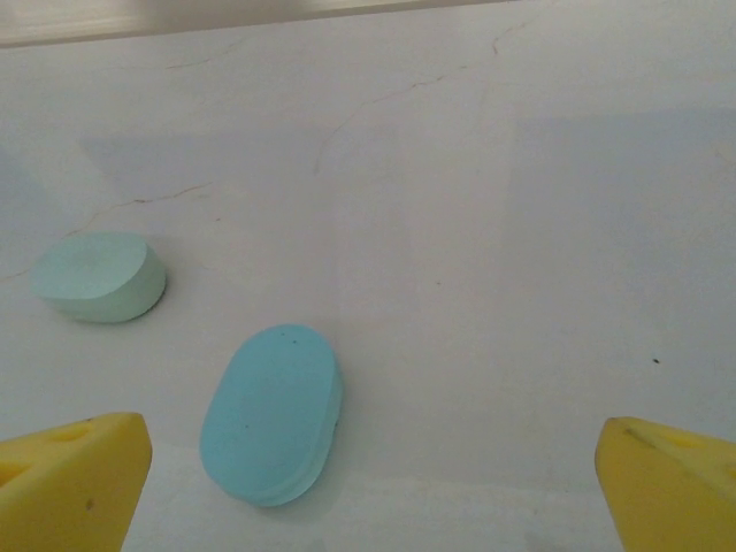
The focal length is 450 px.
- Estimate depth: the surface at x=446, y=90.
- 28.9 centimetres.
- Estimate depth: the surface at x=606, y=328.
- 17.1 centimetres.
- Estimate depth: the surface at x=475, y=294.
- 18.9 centimetres.
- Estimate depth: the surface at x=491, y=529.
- 13.6 centimetres.
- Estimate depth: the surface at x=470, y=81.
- 29.1 centimetres.
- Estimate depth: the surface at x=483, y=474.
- 14.6 centimetres.
